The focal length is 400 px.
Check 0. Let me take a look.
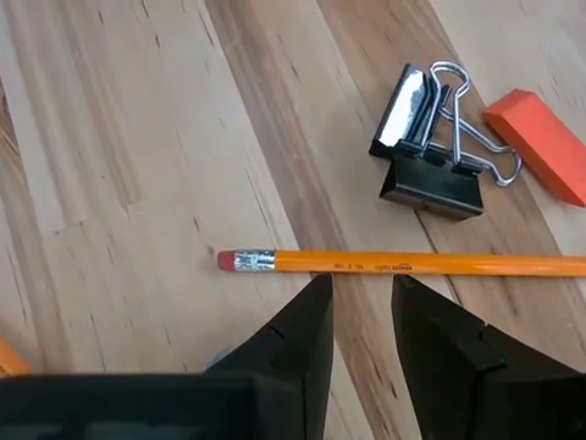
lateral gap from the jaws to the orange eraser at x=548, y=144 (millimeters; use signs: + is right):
69
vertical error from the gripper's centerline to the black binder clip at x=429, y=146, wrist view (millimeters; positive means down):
-31
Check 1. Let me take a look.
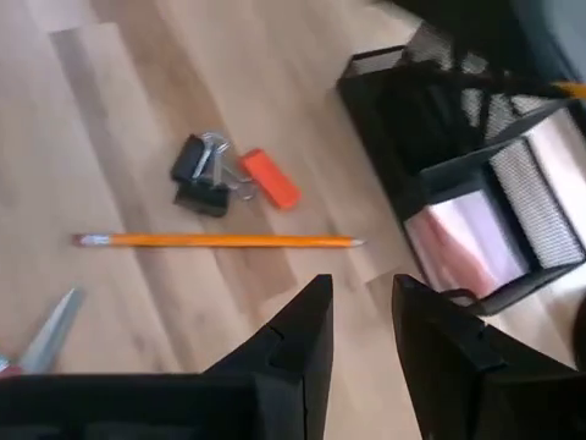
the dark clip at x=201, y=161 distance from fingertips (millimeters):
194
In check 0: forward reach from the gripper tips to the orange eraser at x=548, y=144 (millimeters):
51
